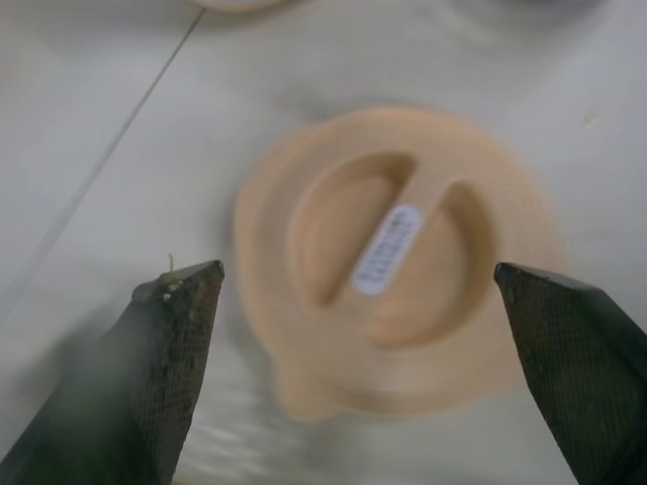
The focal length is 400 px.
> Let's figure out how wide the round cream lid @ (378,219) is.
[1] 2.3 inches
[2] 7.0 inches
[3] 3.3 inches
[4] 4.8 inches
4
